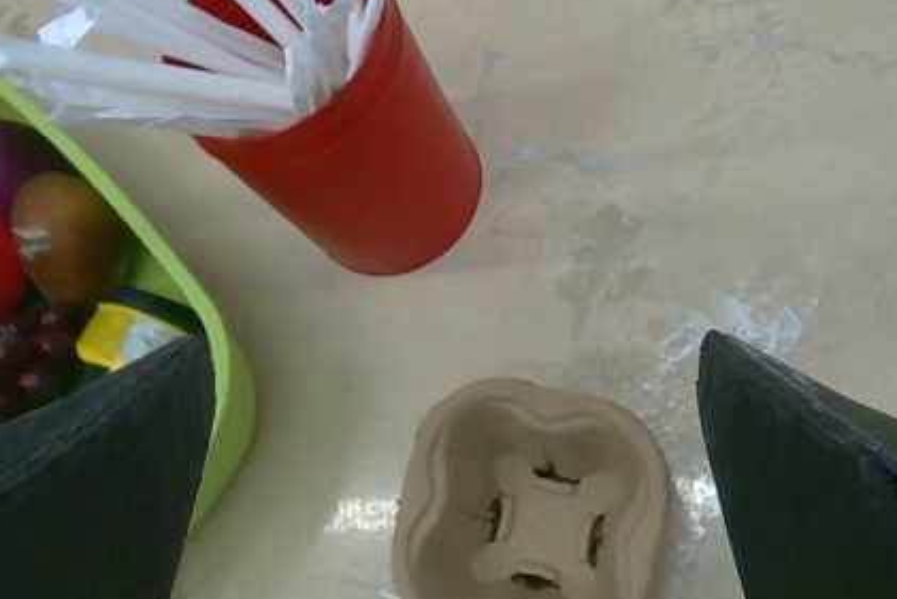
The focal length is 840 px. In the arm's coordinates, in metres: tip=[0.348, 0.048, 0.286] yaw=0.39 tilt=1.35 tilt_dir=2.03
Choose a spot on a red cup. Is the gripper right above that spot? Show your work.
Red cup: pixel (373, 173)
Spot straight below the gripper: (613, 522)
Error right in the image ≈ -0.088 m
Error up in the image ≈ 0.148 m
Image right, in the arm's axes = (cos(yaw), sin(yaw)) = (cos(0.39), sin(0.39)) = (0.925, 0.380)
Image up, in the arm's axes = (-sin(yaw), cos(yaw)) = (-0.380, 0.925)
Move = error right * image right + error up * image up = -0.088 * (0.925, 0.380) + 0.148 * (-0.380, 0.925) = (-0.138, 0.103) m
Target = tip + move = (0.348, 0.048) + (-0.138, 0.103) = (0.210, 0.151) m
Length of the move = sqrt((-0.138)^2 + 0.103^2) = 0.172 m
Lined up (within 0.02 m)? 0.172 >= 0.02, so no
